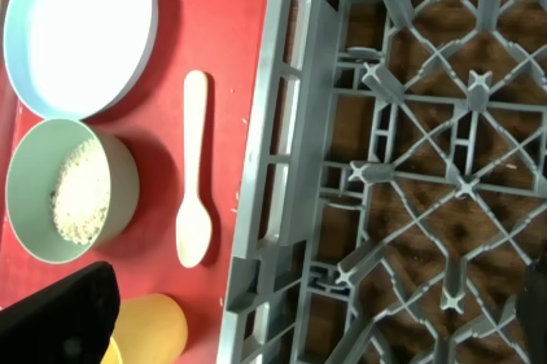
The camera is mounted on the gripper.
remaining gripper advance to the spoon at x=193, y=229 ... 202 mm
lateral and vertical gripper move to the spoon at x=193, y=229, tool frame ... 101 mm left, then 143 mm down
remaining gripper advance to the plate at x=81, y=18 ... 340 mm
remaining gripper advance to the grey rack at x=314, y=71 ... 193 mm
